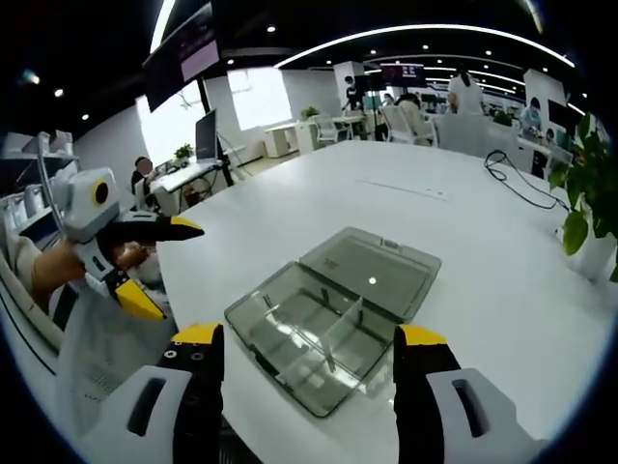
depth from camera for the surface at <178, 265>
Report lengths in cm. The camera is separated from the surface at <178, 265> by 39.6 cm.
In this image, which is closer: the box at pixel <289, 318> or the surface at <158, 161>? Comparing how far the box at pixel <289, 318> and the surface at <158, 161> are from the camera, the nearer is the box at pixel <289, 318>.
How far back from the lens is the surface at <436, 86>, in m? Relative to the camera, the surface at <436, 86> sits at a depth of 3.898 m.
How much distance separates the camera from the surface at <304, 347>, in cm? The estimated depth of the surface at <304, 347> from the camera is 21.0 cm.
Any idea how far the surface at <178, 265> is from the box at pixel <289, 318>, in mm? The estimated distance from the box at pixel <289, 318> to the surface at <178, 265> is 316 mm.
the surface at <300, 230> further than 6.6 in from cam yes
